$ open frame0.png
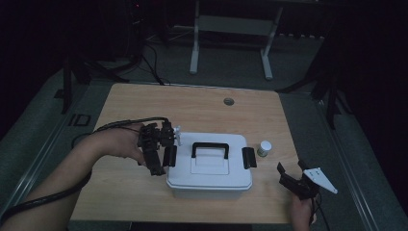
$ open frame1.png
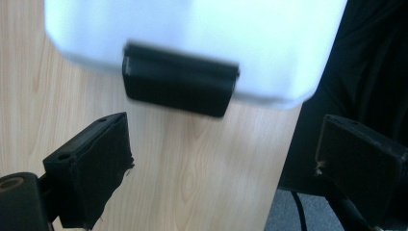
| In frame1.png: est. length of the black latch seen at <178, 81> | 7 cm. |
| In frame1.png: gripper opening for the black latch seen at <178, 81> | 4 cm. |
